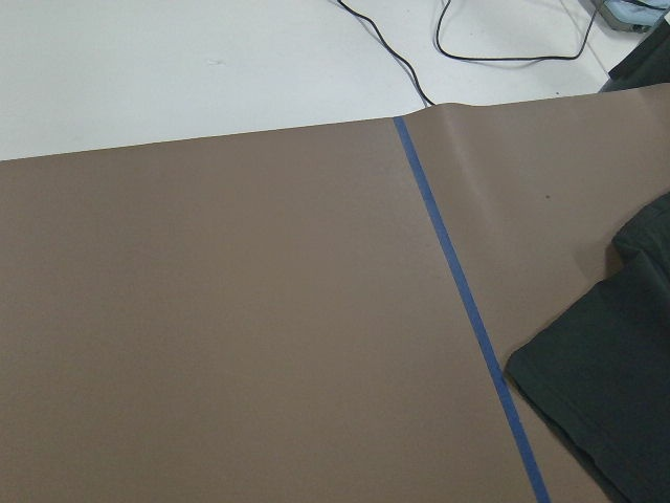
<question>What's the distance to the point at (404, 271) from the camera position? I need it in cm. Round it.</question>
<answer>Looks like 41 cm.</answer>
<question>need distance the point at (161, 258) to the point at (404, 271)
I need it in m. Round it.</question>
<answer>About 0.20 m.</answer>
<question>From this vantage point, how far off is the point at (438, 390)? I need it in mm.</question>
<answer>The point at (438, 390) sits about 375 mm away.</answer>
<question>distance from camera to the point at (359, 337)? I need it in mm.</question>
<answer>About 384 mm from the camera.</answer>
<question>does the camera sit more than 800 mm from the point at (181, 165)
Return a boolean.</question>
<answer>False</answer>
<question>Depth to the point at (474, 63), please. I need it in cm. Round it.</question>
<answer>I'd say 69 cm.</answer>
